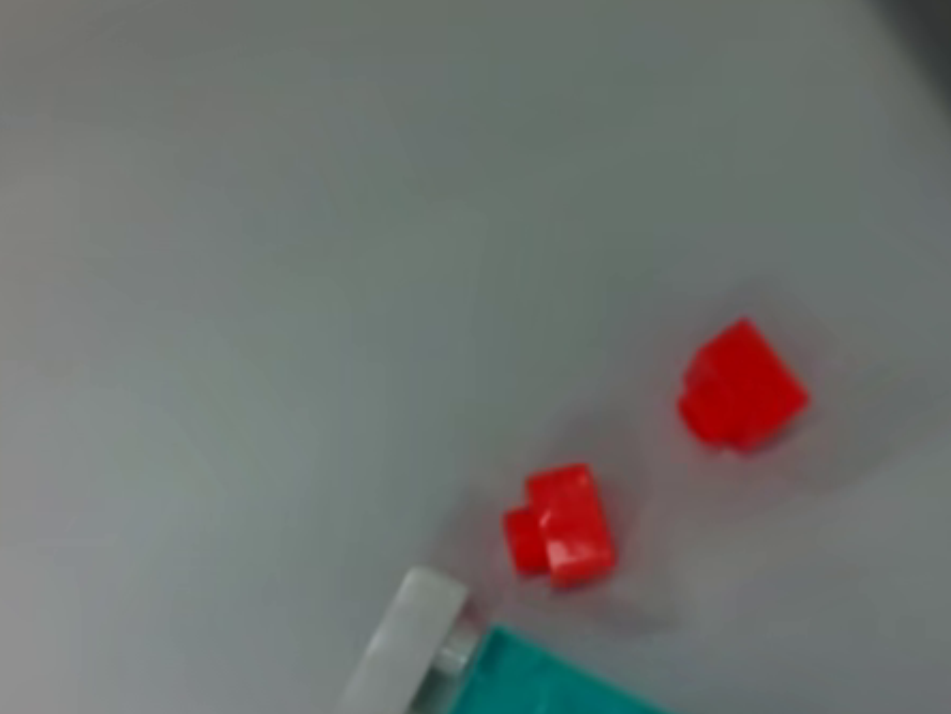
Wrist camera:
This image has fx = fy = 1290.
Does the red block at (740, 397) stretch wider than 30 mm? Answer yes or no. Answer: No.
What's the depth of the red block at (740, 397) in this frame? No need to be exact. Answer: The depth is 191 mm.
